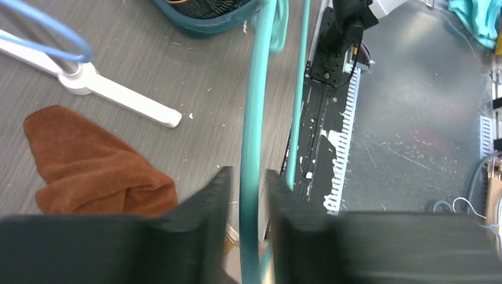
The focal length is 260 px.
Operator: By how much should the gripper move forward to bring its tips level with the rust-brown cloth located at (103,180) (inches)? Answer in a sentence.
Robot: Ignoring sideways offset, the rust-brown cloth located at (103,180) is ahead of the fingertips along the gripper's pointing direction by 4.3 in.
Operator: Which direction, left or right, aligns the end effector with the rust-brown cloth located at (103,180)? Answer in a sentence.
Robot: Compared with the jaws, the rust-brown cloth located at (103,180) is off to the left.
